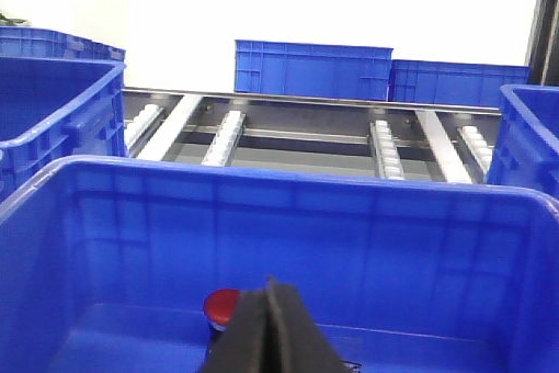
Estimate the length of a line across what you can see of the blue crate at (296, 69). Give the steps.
Actual size: about 35.9 cm
Opposite edges: (236, 66), (388, 74)
Size in pixels = sqrt((388 - 236)^2 + (74 - 66)^2) = 152 px
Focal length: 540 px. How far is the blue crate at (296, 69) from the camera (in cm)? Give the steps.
Distance from the camera = focal length * actual size / size in pixels = 540 * 35.9 / 152 = 127.5 cm
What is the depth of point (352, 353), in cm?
47.5
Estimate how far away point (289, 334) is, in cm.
9.2
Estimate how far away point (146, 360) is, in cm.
46.6
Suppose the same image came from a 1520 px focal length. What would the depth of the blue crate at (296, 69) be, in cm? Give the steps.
Distance from the camera = focal length * actual size / size in pixels = 1520 * 35.9 / 152 = 359.0 cm
